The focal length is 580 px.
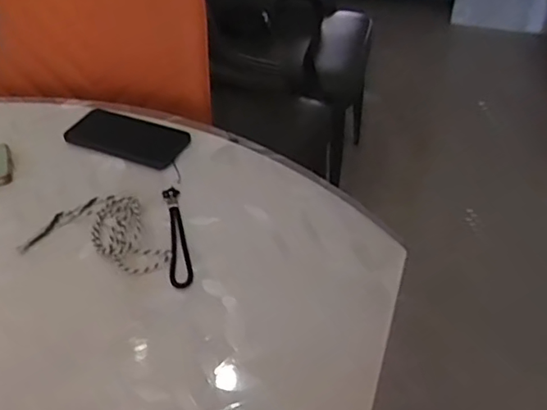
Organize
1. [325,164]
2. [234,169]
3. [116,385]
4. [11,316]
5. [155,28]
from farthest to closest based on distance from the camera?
1. [325,164]
2. [155,28]
3. [234,169]
4. [11,316]
5. [116,385]

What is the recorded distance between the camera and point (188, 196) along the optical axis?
66.4 centimetres

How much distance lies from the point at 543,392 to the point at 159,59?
1.036 meters

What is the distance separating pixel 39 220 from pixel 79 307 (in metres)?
0.135

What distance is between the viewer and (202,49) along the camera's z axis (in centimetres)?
84.6

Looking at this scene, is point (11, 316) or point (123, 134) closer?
point (11, 316)

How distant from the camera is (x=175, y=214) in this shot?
64.7 cm

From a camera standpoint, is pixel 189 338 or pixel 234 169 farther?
pixel 234 169

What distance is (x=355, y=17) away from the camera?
1453mm

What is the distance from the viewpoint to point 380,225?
2.075 feet

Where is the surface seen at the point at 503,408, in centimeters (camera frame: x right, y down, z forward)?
(51.0, 45.2, 131.6)

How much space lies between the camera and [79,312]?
0.558 metres

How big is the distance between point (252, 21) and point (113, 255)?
38.66 inches

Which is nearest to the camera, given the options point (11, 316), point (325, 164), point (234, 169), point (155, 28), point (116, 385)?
point (116, 385)

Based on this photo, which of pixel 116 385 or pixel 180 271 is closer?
pixel 116 385

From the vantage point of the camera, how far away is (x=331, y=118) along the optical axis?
129.2cm

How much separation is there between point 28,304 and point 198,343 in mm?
180

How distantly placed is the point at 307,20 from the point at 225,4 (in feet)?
0.722

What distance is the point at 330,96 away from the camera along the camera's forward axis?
1.268 metres

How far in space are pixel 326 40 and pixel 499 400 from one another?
2.983 feet

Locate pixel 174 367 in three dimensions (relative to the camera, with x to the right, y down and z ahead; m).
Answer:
(-0.088, 0.144, 0.510)

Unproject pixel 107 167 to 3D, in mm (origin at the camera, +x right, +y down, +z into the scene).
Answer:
(-203, -46, 703)

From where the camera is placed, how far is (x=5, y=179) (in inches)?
27.09
